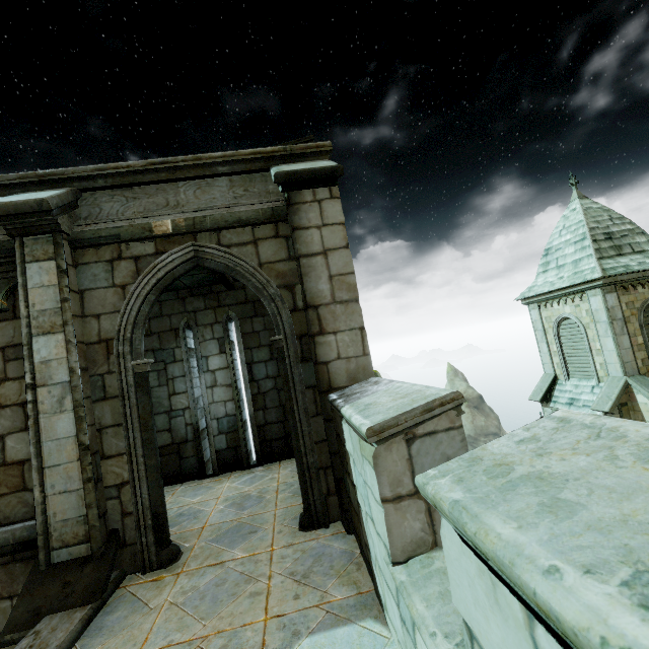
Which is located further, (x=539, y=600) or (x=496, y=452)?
(x=496, y=452)

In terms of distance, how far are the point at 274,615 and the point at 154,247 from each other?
14.2 feet

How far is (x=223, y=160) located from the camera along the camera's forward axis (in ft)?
15.2

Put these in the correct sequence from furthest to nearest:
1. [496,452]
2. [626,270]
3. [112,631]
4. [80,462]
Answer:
1. [626,270]
2. [80,462]
3. [112,631]
4. [496,452]

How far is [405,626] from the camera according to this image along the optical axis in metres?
1.91

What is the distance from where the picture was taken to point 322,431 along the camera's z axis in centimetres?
434

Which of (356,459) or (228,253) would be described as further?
(228,253)

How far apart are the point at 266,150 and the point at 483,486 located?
4973 millimetres

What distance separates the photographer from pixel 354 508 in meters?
3.45

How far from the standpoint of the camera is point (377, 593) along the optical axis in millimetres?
2785

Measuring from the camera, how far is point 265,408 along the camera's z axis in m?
7.46

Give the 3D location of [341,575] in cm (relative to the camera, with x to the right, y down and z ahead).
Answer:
(17, 248, 321)

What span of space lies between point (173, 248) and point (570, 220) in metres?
21.9

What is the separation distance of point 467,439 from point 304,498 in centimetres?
7554

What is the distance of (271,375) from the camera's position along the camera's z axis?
298 inches

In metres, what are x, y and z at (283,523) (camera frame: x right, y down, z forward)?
(-0.56, 2.74, 4.46)

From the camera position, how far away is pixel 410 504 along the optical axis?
1994 millimetres

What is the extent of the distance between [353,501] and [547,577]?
3.05 metres

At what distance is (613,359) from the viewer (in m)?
15.8

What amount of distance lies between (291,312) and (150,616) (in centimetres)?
349

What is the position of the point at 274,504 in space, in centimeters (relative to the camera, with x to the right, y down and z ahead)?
(-79, 284, 513)

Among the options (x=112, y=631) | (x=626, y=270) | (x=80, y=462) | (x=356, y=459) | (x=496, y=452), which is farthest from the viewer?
(x=626, y=270)

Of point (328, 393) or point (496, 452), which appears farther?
point (328, 393)
